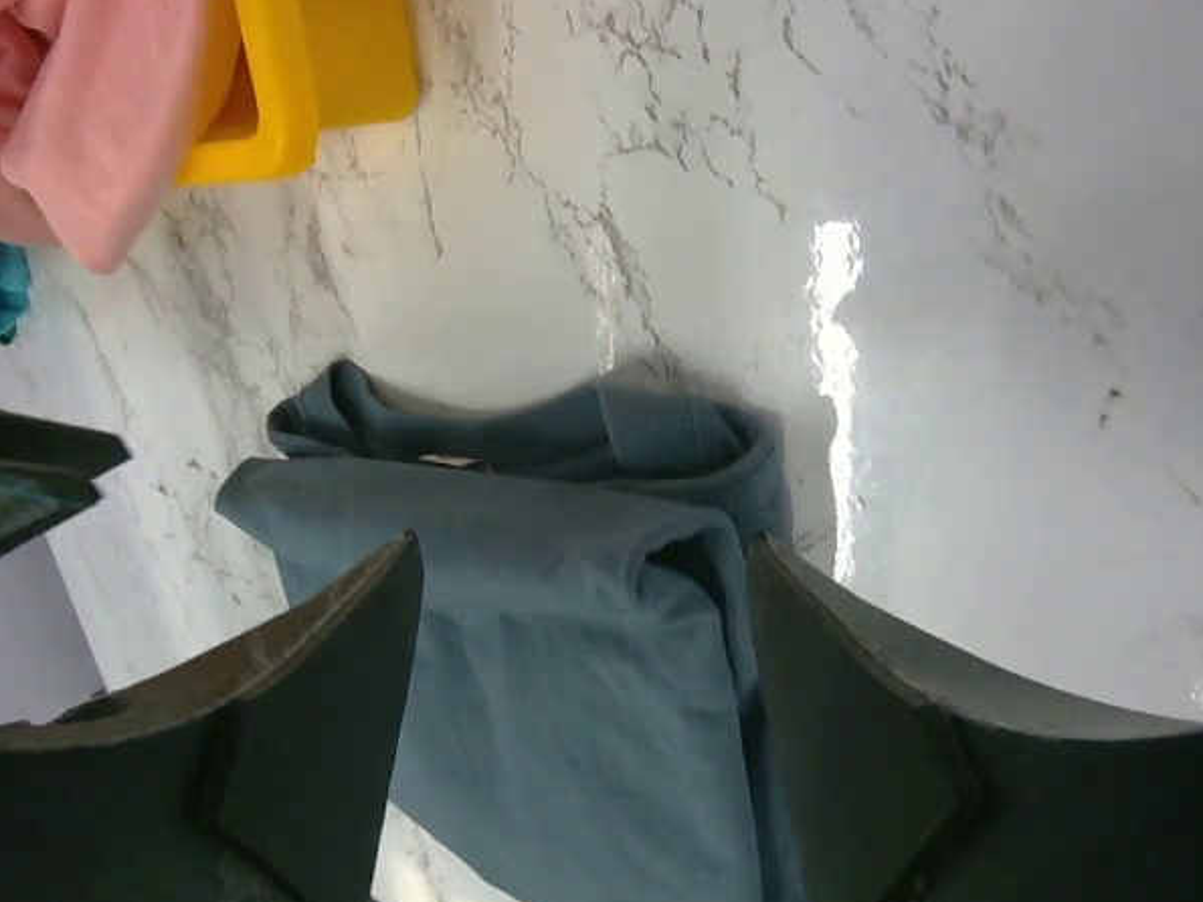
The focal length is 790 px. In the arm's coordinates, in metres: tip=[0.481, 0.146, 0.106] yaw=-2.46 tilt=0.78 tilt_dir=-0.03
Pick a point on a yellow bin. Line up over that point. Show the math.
Yellow bin: at (316, 33)
Going straight down, the gripper lands at: (782, 424)
Error right in the picture: about -0.121 m
Error up in the picture: about 0.100 m
Picture right, in the arm's axes = (cos(yaw), sin(yaw)) = (cos(-2.46), sin(-2.46)) = (-0.777, -0.630)
Picture up, in the arm's axes = (-sin(yaw), cos(yaw)) = (0.630, -0.777)
Move = error right * picture right + error up * picture up = -0.121 * (-0.777, -0.630) + 0.100 * (0.630, -0.777) = (0.157, -0.001) m
Target = tip + move = (0.481, 0.146) + (0.157, -0.001) = (0.638, 0.145) m
Length of the move = sqrt(0.157^2 + (-0.001)^2) = 0.157 m
Lined up already (within 0.02 m)? 0.157 >= 0.02, so no
